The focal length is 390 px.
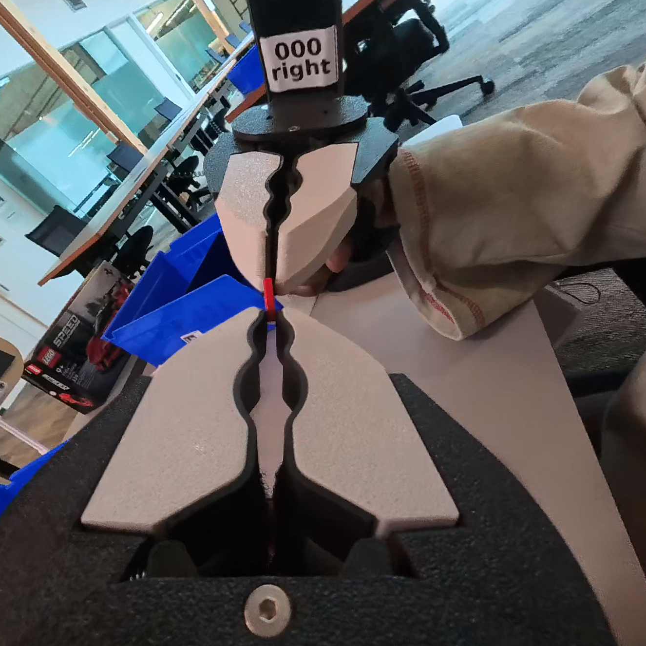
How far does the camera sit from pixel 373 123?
20.2 centimetres

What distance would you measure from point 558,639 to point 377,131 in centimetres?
19.1

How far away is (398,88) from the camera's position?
2.035 meters

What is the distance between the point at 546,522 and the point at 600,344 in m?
1.122

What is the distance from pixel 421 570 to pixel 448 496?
0.015 m

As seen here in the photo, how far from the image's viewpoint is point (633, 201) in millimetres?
276

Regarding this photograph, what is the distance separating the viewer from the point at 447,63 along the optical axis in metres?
2.659

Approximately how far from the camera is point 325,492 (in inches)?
2.67

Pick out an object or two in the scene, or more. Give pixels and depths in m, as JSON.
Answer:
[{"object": "cream sleeve", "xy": [536, 225], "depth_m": 0.276}, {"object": "boxed lego kit", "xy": [75, 356], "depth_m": 0.630}]

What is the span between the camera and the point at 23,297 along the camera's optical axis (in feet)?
14.262

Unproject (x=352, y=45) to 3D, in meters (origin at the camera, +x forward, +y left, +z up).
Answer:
(1.784, -0.101, 1.192)

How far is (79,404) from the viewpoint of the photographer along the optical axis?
2.104 feet

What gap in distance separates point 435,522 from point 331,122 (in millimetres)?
183

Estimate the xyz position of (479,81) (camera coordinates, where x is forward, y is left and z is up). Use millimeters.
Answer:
(2096, -725, 1167)

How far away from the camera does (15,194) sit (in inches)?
177.25
